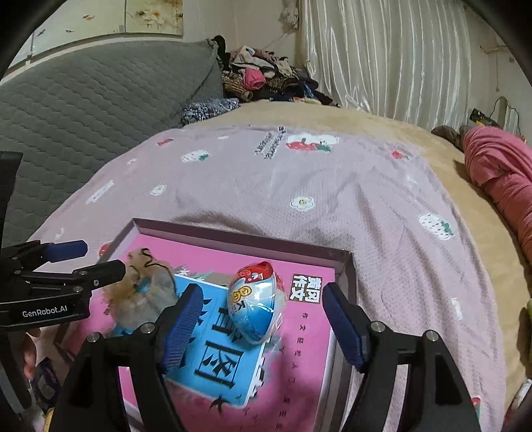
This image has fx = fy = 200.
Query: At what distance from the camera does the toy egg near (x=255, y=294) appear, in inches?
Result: 6.0 in
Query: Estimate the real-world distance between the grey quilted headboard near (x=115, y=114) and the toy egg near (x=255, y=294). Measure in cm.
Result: 89.1 cm
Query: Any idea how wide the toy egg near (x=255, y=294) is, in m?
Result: 0.049 m
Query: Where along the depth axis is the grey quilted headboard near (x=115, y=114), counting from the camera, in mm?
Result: 558 mm
